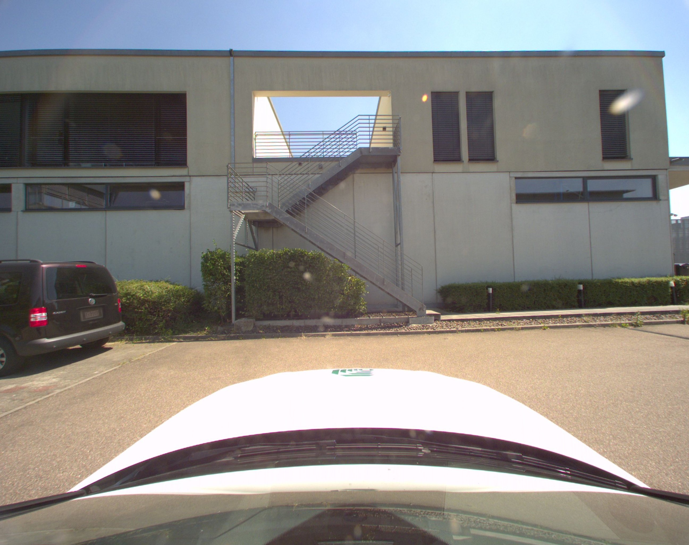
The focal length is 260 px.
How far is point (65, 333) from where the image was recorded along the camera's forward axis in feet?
14.7

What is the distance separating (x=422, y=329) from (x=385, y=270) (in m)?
2.07

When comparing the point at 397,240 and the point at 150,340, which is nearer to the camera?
the point at 150,340

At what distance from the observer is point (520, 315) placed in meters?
7.20

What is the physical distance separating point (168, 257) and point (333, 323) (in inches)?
256

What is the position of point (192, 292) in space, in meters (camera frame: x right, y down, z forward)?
(-4.45, 0.60, 7.31)

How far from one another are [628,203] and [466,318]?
8.48 m

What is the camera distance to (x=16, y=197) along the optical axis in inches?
349

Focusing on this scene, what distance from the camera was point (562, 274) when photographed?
9.39 meters

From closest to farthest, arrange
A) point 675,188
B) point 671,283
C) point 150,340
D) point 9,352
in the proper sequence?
point 9,352, point 150,340, point 671,283, point 675,188

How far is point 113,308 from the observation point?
544 cm

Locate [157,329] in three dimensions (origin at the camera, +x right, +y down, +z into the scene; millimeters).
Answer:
(-4855, 1465, 6536)

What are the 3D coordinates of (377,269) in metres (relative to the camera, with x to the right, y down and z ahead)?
(0.85, -0.04, 7.74)

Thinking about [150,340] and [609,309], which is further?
[609,309]

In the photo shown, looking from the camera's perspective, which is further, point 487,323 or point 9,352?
point 487,323

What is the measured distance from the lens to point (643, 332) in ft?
19.1

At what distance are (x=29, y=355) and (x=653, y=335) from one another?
11.8 metres

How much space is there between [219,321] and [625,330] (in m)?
10.2

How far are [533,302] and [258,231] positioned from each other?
924 cm

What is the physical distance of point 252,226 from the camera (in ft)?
27.5

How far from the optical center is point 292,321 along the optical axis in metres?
6.86

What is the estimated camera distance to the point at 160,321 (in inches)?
255

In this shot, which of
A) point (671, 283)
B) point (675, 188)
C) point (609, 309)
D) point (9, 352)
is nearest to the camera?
point (9, 352)
